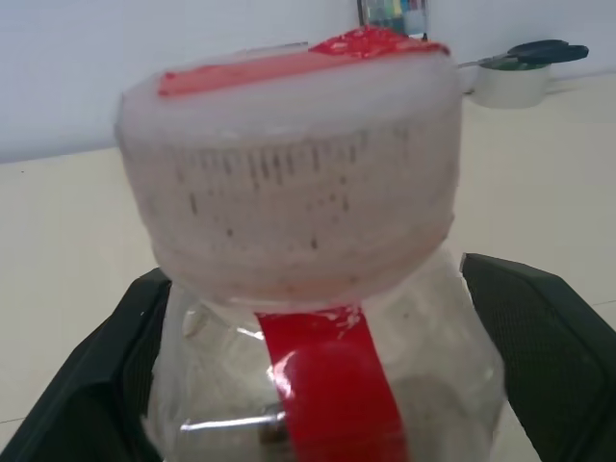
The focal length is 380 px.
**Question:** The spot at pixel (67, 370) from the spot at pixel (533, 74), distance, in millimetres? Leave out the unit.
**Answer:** 569

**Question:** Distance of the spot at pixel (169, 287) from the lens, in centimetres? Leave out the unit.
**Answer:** 7.7

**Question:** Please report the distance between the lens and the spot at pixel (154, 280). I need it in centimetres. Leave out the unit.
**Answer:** 7.7

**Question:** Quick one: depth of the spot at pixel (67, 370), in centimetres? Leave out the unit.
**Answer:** 6.2

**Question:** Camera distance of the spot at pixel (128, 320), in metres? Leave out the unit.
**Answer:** 0.068

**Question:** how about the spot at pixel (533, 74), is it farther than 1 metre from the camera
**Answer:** no

